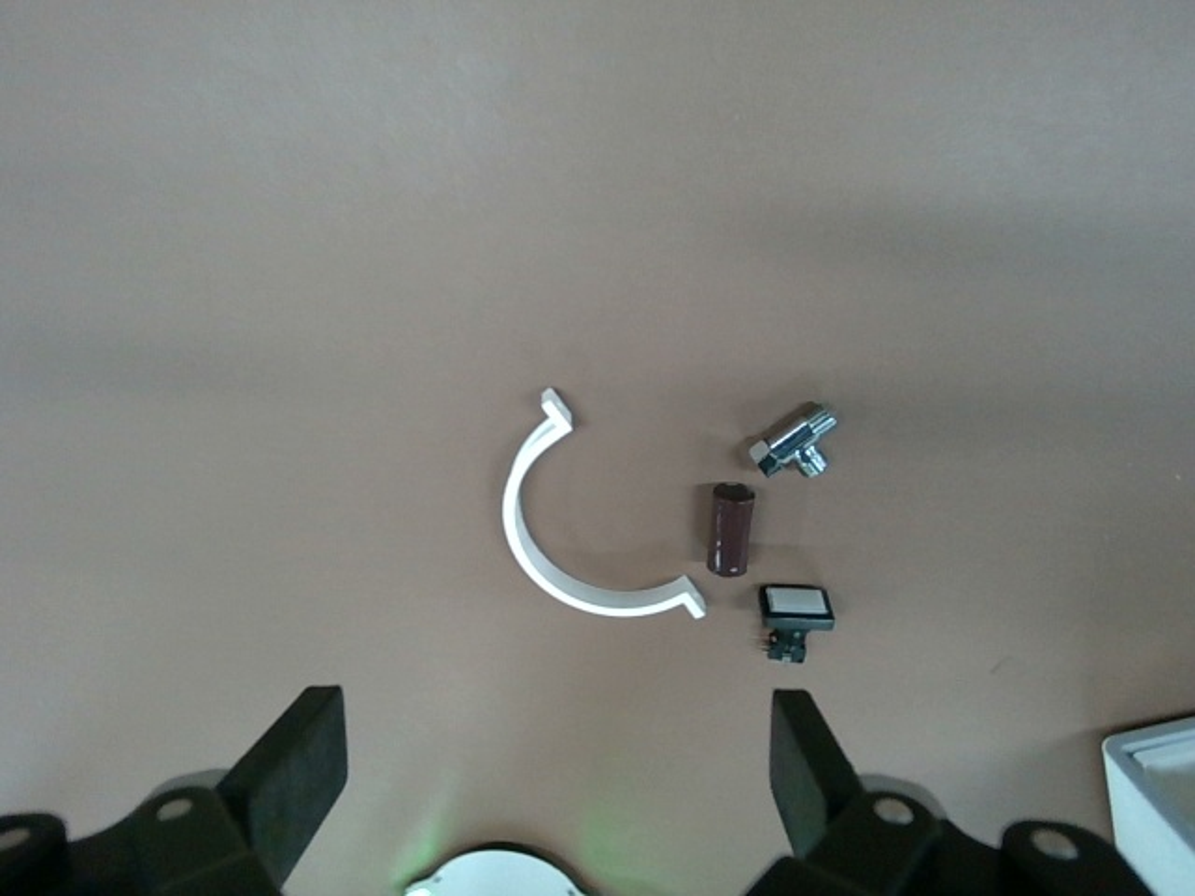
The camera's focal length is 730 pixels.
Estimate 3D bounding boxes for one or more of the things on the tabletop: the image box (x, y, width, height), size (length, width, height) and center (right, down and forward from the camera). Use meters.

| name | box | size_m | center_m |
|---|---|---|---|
| silver metal pipe fitting | [749, 401, 87, 77] | [0.050, 0.046, 0.019] | [0.129, -0.008, 0.485] |
| white curved plastic part | [502, 388, 204, 230] | [0.192, 0.097, 0.020] | [-0.014, 0.060, 0.520] |
| dark brown cylinder | [708, 482, 46, 95] | [0.063, 0.027, 0.027] | [0.092, 0.055, 0.508] |

